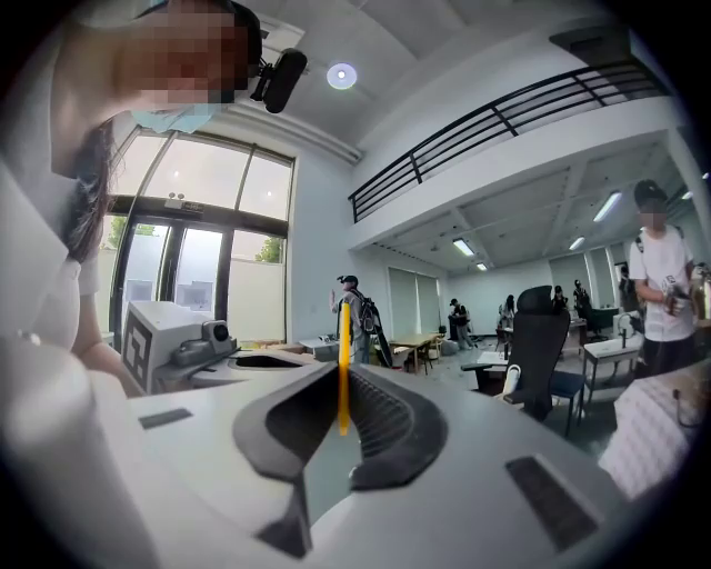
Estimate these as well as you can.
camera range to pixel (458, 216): 226.2 centimetres.
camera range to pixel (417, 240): 362.5 centimetres.
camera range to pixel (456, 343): 432.1 centimetres.
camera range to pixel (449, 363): 350.1 centimetres.
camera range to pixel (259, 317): 246.8 centimetres.
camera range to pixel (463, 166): 160.0 centimetres.
